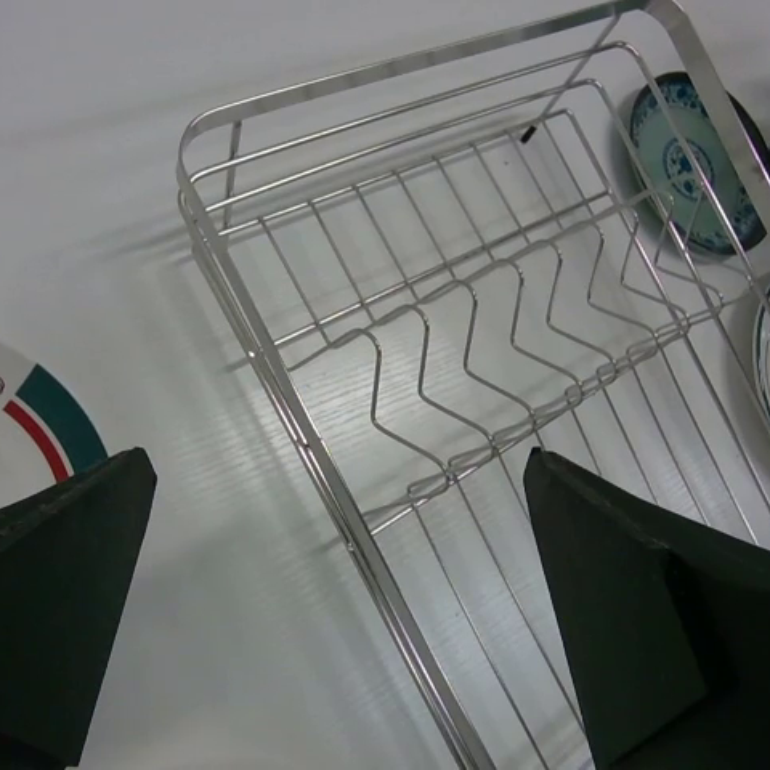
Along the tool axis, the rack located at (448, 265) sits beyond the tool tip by 22.6 centimeters.
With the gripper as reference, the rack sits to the right.
